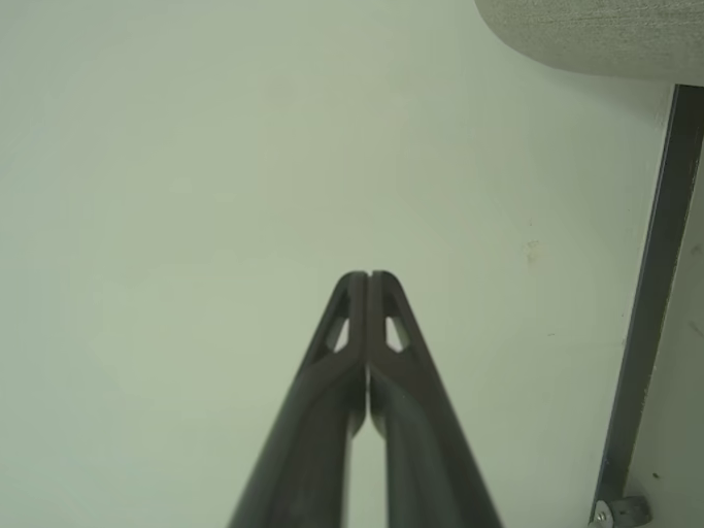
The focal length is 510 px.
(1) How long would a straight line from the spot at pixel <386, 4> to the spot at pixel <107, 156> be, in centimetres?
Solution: 31.9
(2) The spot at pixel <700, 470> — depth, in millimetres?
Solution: 627
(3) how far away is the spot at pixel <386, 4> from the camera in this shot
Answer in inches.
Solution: 18.8
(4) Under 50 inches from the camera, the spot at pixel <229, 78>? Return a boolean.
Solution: true
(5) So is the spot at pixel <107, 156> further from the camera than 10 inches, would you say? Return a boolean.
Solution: true
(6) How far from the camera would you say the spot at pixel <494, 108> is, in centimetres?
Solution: 53.0
